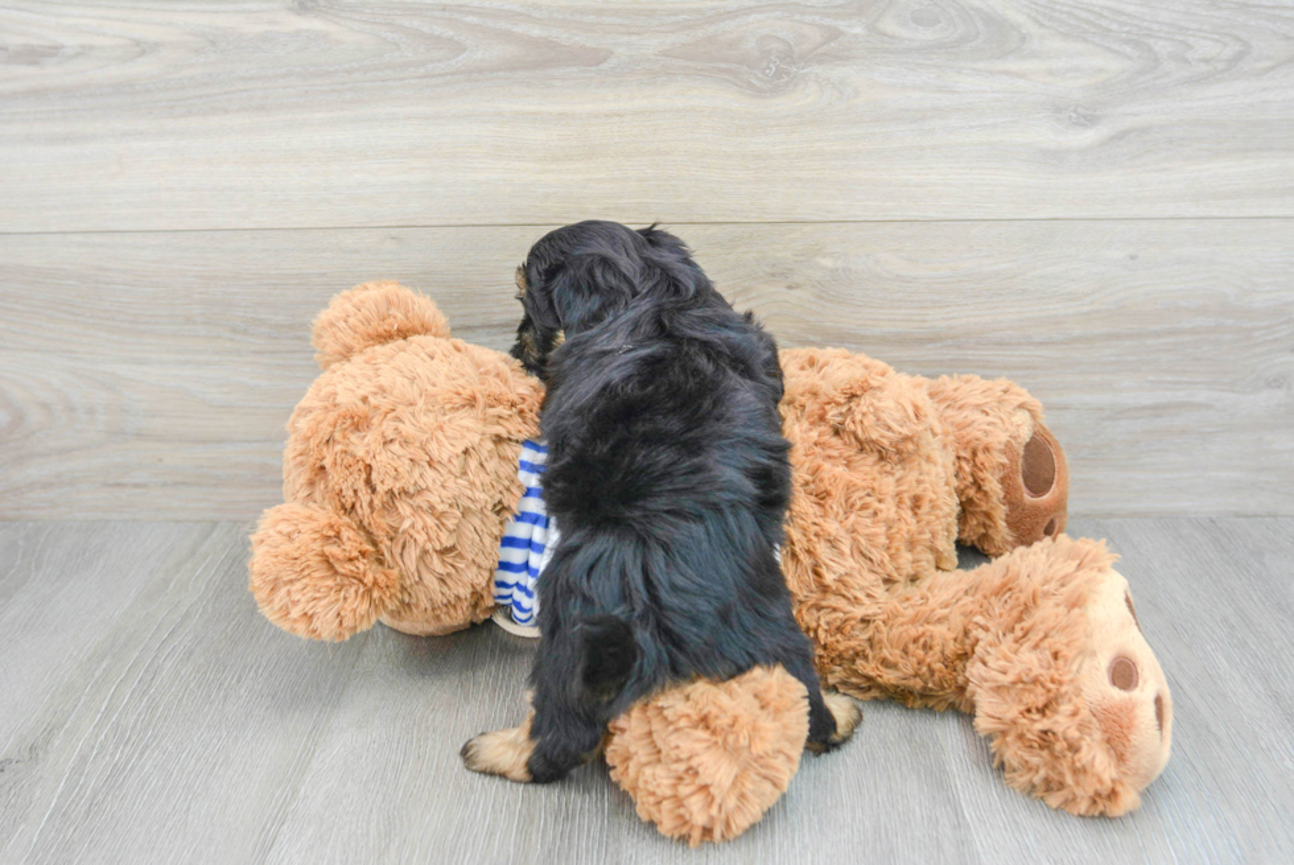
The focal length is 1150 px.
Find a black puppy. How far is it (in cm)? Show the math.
Location: (650, 495)
Edge pixels: (646, 230), (654, 690)
Size in pixels = sqrt((654 - 646)^2 + (690 - 230)^2) = 460 px
True size ≈ 23.2 cm
Depth = focal length * true size / size in pixels = 1150 * 23.2 / 460 = 58.0 cm
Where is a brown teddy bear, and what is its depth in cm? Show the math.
Location: (844, 560)
Edge pixels: (289, 454), (1154, 659)
Size in pixels = sqrt((1154 - 289)^2 + (659 - 454)^2) = 889 px
True size ≈ 49.0 cm
Depth = focal length * true size / size in pixels = 1150 * 49.0 / 889 = 63.4 cm
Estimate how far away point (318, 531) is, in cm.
60.5
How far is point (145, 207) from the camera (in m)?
0.781
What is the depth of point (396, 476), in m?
0.620
